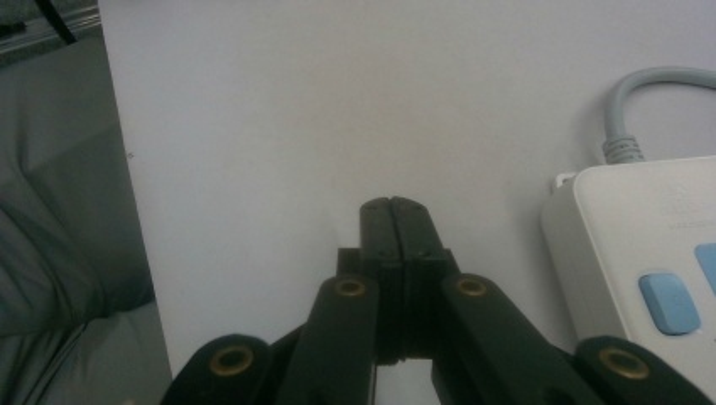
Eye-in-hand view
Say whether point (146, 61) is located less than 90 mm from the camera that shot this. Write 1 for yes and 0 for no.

0

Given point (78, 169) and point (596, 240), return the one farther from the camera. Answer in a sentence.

Checking point (78, 169) against point (596, 240), the farther from the camera turns out to be point (78, 169).

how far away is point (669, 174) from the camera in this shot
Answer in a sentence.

The distance between the lens and point (669, 174) is 129 mm.

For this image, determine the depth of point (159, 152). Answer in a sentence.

The distance between the lens and point (159, 152) is 167 mm.

